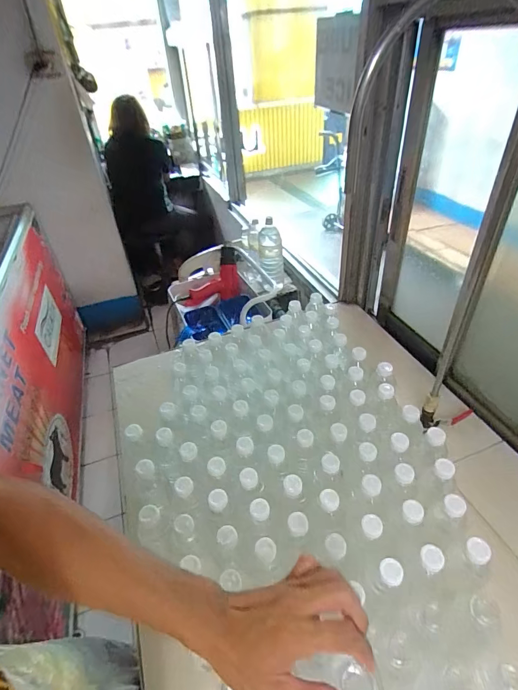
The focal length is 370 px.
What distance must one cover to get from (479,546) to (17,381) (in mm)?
1325

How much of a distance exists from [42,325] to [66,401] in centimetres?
36.2

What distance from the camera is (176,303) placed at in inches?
54.32

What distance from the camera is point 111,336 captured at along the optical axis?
7.926 feet

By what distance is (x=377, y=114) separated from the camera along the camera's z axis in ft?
2.922

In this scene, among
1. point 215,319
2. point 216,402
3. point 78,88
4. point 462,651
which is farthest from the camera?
point 78,88

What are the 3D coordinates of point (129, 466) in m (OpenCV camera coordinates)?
(-0.227, 0.214, 0.655)

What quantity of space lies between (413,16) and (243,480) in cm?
92.4

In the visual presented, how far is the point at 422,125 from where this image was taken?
0.830m

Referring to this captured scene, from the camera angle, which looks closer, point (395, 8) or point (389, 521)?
point (389, 521)

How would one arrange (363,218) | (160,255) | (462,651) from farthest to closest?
(160,255) → (363,218) → (462,651)

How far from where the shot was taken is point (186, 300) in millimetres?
1384

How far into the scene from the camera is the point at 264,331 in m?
0.864

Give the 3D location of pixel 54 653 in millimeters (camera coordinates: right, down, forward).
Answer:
(-238, 358, 432)

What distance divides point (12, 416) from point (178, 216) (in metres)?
1.760

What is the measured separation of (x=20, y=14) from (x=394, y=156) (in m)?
1.773

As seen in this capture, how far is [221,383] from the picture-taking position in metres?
0.748

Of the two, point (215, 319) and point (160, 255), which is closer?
point (215, 319)

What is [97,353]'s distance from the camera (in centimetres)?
237.9

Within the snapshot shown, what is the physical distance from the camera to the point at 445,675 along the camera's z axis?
0.391 meters

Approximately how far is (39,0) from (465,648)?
8.864 ft

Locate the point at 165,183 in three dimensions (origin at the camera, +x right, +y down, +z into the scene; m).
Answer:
(-0.603, -1.039, 2.401)
